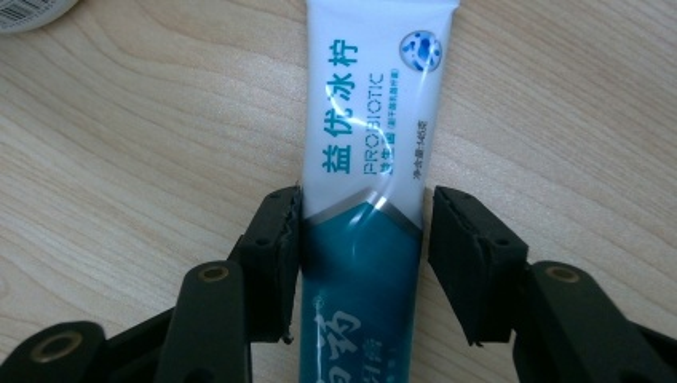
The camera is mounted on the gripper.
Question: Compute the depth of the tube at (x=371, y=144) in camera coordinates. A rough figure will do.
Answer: I'd say 0.10 m.

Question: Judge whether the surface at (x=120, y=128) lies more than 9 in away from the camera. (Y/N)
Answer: N

